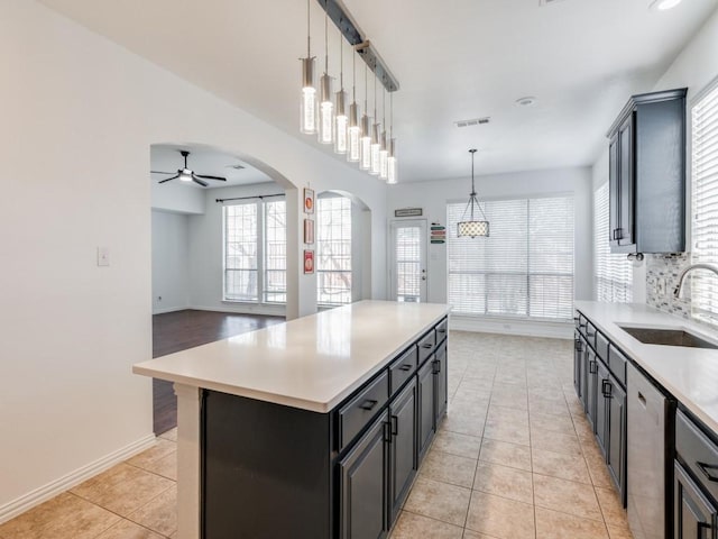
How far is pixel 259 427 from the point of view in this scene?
127 cm

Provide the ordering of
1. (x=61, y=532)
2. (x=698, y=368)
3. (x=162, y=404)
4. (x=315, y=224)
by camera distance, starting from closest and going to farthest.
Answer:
(x=698, y=368) → (x=61, y=532) → (x=162, y=404) → (x=315, y=224)

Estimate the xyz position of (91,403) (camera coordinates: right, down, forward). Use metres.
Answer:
(-1.71, 0.86, 2.25)

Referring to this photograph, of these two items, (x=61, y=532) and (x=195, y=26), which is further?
(x=195, y=26)

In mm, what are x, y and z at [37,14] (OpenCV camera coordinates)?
(-1818, -1444, 1990)

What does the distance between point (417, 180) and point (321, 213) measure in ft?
7.57

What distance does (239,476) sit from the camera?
1312 millimetres

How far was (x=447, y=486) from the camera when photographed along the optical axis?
84.0 inches

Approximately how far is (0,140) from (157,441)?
217 cm

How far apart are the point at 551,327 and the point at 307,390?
6.00m

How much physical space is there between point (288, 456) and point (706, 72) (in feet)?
10.4

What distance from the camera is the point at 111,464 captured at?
2336mm

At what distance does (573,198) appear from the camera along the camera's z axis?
5.81 m

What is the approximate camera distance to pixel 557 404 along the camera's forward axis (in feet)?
10.9

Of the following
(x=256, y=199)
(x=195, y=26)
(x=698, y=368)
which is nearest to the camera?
(x=698, y=368)

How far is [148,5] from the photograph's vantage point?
2018mm

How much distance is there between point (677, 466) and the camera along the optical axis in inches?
49.1

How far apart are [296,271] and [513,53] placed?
9.80 feet

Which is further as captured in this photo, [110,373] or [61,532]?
[110,373]

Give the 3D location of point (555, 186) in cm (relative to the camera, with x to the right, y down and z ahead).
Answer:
(331, -138, 591)

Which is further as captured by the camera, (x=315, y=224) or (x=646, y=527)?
(x=315, y=224)

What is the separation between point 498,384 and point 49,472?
379 cm

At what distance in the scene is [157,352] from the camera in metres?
4.91
